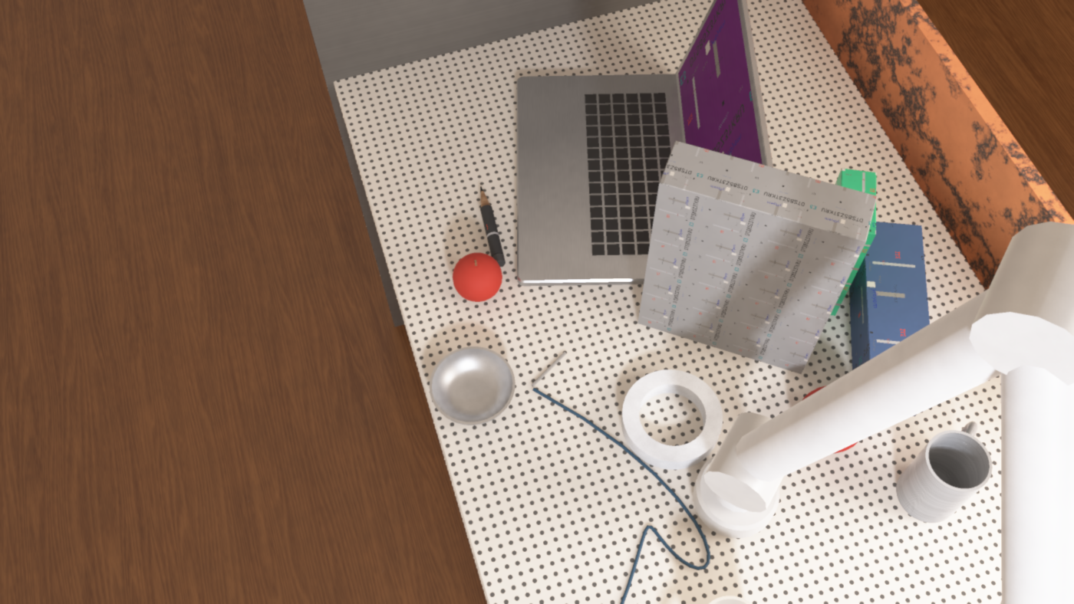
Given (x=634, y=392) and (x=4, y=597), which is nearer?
(x=634, y=392)

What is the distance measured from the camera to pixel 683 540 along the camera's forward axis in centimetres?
110.6

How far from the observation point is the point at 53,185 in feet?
7.398

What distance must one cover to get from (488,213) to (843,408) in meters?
0.616

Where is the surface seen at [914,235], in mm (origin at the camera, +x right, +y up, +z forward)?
(449, 79, 1212)

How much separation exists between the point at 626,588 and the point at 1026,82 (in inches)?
72.83

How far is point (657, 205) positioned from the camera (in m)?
1.022

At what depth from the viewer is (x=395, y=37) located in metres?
1.407

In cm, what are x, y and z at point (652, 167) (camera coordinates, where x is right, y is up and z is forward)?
(15.2, 17.7, 134.1)

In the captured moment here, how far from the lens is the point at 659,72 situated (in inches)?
56.72

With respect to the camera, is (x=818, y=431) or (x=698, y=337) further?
(x=698, y=337)

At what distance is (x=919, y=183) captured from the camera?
1397 millimetres

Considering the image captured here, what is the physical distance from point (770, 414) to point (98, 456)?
53.10 inches

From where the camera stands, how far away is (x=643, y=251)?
1.276m

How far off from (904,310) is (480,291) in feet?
1.608

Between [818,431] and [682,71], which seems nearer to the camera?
[818,431]

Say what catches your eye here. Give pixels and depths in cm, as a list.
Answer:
- box (749, 255): 103.9 cm

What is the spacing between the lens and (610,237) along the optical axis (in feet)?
4.223
